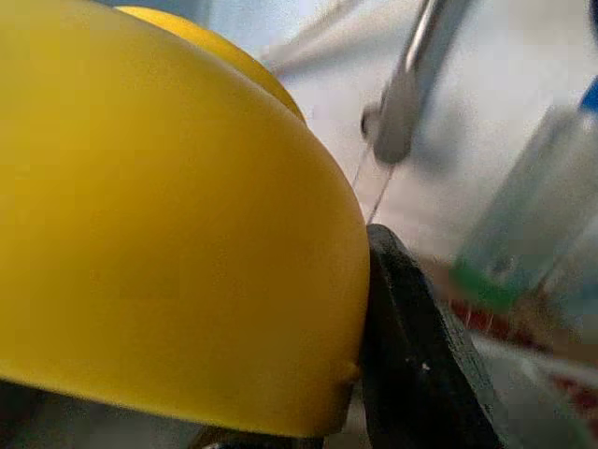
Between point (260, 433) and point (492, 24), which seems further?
point (492, 24)

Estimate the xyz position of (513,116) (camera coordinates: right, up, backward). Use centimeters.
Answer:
(17.2, 8.2, -29.3)

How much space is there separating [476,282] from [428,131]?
131 millimetres

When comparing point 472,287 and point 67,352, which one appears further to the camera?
point 472,287

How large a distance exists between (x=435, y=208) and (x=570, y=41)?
153 mm

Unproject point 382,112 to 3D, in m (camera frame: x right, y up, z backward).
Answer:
(0.057, 0.071, -0.247)

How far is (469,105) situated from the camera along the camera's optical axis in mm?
291

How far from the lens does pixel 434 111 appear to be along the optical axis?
295 millimetres

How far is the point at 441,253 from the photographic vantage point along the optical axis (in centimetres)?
35.1

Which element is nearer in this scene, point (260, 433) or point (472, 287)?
point (260, 433)

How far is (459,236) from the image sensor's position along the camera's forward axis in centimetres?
34.2

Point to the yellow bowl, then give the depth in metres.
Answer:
[160, 225], 0.052 metres

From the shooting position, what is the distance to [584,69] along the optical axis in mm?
276

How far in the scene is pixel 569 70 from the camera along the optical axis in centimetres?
27.6

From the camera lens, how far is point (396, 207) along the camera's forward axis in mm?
334

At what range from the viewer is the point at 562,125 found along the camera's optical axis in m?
0.268

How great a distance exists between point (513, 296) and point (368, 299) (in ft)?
0.918

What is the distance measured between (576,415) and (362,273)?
0.303 meters
